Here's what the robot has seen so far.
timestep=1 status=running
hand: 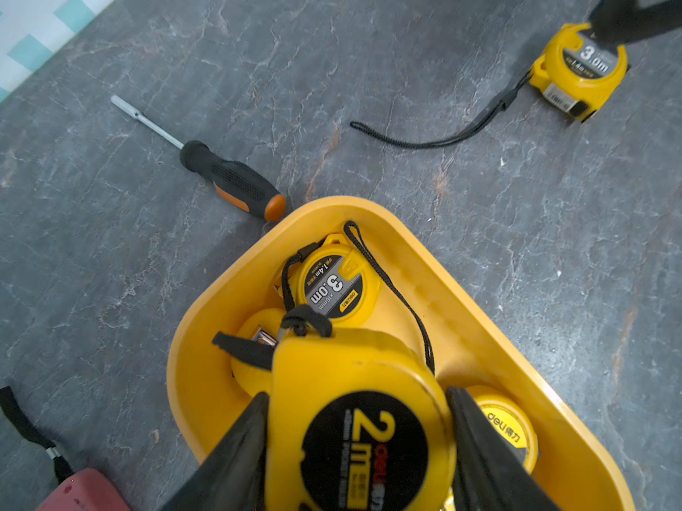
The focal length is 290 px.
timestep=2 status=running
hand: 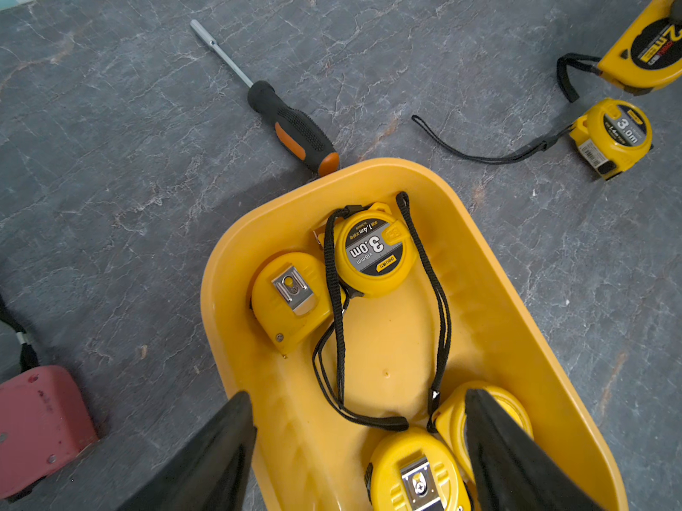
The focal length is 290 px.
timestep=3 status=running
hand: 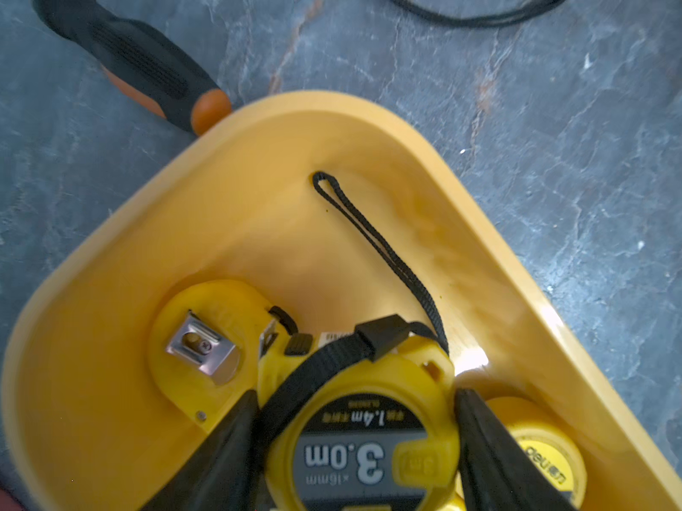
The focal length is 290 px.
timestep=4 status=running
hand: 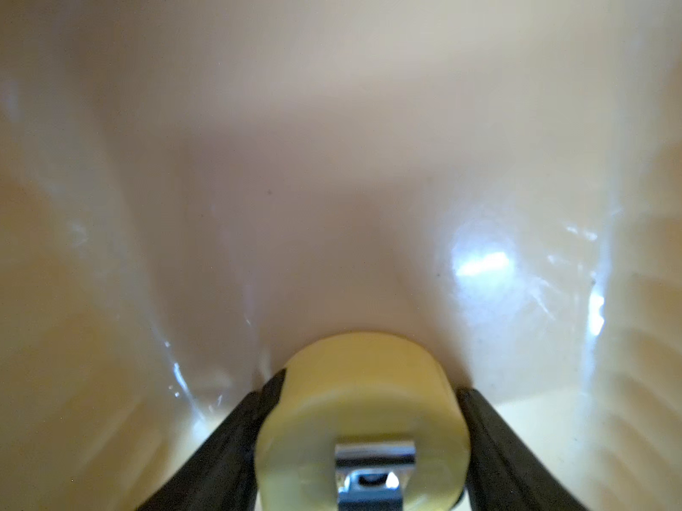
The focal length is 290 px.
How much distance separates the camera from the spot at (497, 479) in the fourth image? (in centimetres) 6.6 cm
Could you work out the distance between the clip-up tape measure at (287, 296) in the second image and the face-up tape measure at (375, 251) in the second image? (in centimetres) 6.6 cm
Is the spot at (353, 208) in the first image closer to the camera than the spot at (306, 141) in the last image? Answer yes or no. no
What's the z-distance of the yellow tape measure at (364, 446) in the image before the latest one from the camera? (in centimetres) 7.6 cm
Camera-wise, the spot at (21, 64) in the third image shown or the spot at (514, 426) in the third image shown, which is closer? the spot at (514, 426) in the third image shown
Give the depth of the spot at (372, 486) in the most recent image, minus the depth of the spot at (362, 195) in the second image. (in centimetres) -13.0 cm
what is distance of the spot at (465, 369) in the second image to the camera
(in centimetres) 21.1 cm
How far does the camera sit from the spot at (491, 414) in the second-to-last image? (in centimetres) 7.9 cm
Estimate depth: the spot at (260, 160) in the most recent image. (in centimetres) 6.6 cm
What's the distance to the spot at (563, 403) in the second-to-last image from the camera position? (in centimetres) 11.6 cm
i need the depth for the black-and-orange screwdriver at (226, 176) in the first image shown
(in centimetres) 22.2 cm
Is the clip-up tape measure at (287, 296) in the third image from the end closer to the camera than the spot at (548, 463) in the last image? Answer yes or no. no
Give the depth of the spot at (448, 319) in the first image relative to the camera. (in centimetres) 19.6 cm
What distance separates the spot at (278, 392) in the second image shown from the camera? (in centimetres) 19.5 cm
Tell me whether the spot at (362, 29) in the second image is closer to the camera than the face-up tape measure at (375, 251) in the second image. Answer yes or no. no
